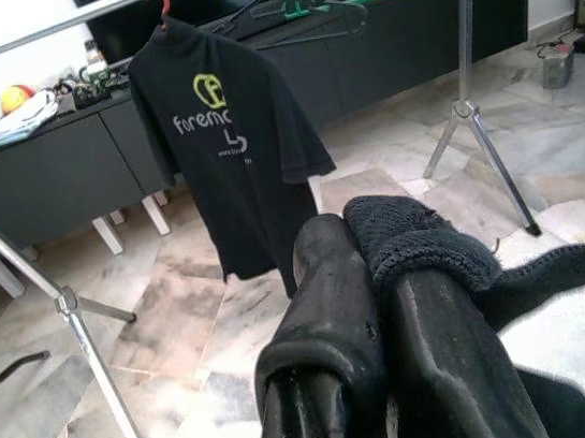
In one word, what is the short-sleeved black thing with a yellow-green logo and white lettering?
Shirt
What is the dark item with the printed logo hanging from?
A metal rack rail
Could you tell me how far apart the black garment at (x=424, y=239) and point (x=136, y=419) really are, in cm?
Somewhere around 113.8 cm.
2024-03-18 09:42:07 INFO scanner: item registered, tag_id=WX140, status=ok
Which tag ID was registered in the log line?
The registered tag ID was WX140.
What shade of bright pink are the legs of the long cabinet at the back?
They're white, not pink
